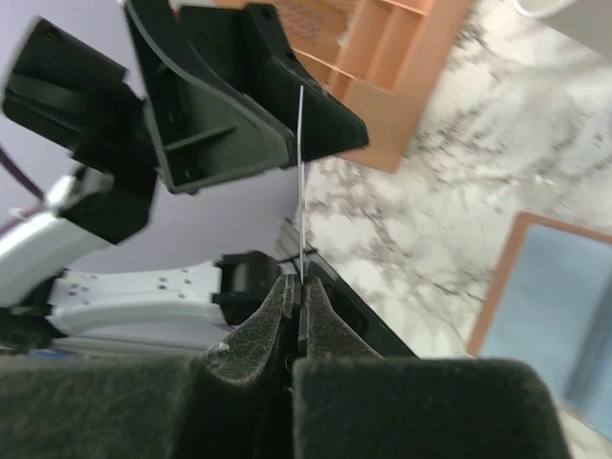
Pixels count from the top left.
Prompt: From where the camera sits, does pixel column 352, row 103 lie nearer than pixel column 571, row 401?
Response: no

Prompt: Could you estimate how far pixel column 52, row 103 is from the camera?
Response: 0.265 metres

Prompt: How far are pixel column 113, row 122 and pixel column 352, row 103 from each other?
Response: 0.231 metres

Prompt: how far away is pixel column 113, row 122 from the camera in this shot
Response: 0.288 metres

Prompt: For this image, determine the depth of pixel column 523, row 61.
Response: 0.326 metres

Prompt: How far from pixel column 52, row 103 is pixel column 221, row 36?
Response: 0.118 metres

Prompt: need distance pixel column 571, row 401 to pixel column 530, row 355
Response: 0.031 metres

Prompt: What depth does the camera see pixel column 530, row 355 at?
Response: 0.241 metres

